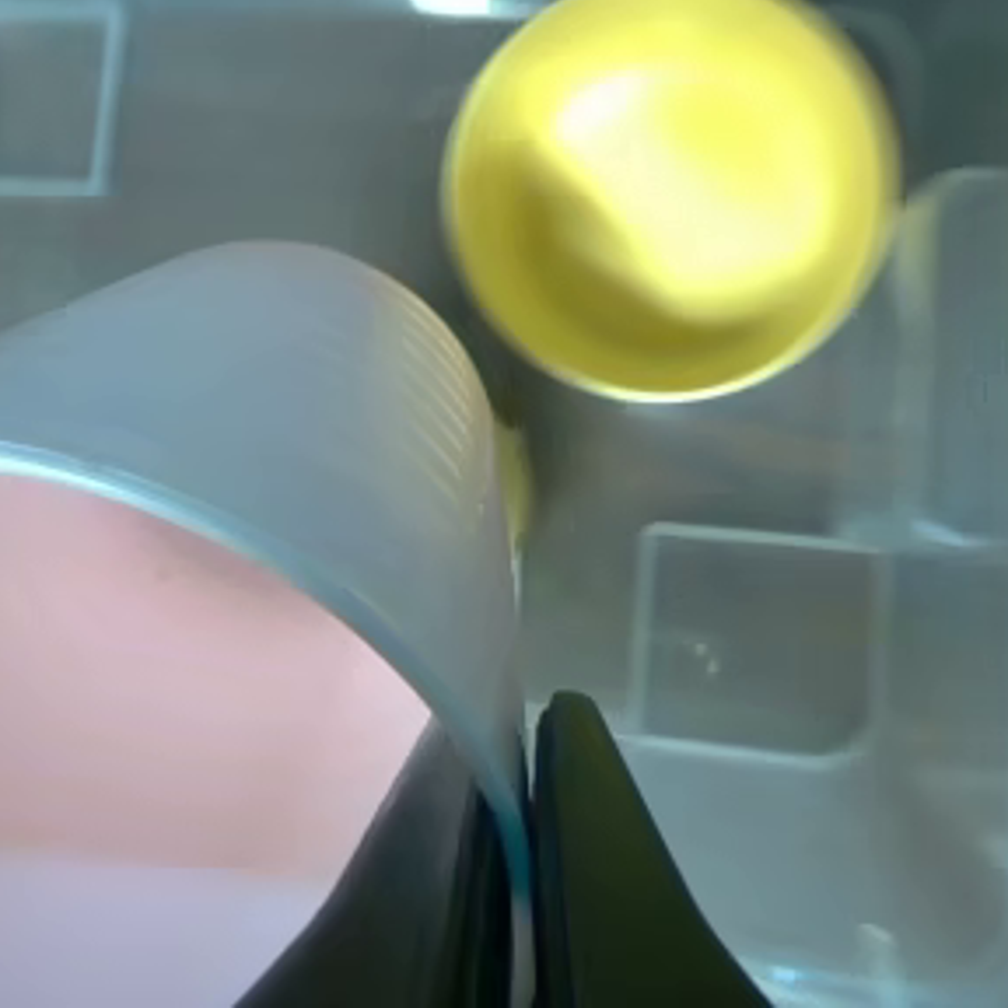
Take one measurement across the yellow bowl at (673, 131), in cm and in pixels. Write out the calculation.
True size ≈ 12.1 cm
Edge pixels: (446, 183), (894, 183)
Size in the image = 894 - 446 = 448 px
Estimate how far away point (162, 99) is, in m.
0.410
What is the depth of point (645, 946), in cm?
6.2
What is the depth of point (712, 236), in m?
0.347
